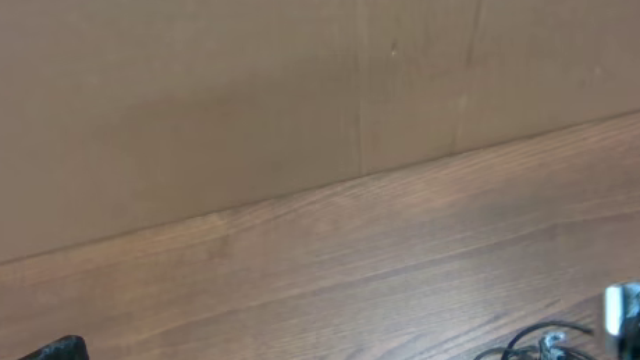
Relative to pixel (252, 314), how far back does pixel (509, 135) sit?
Pixel (509, 135) is farther by 4 in.
Measure the straight-line distance from pixel (252, 314) to pixel (3, 267).
Approximately 17 in.
What's the depth of pixel (91, 323) in this frame?
That's 25 in.
Could you tell me how far apart pixel (402, 205) and pixel (91, 323) really are?
Roughly 19 in in a straight line.
I need the actual distance from pixel (354, 280) to pixel (509, 135), not the on-screen one.
Just about 13 in.
In this picture, how far from the camera is pixel (354, 280)?
Roughly 24 in from the viewpoint.
Depth to pixel (3, 267), please.
Around 27 in.
distance camera pixel (402, 205)
27 in or so.
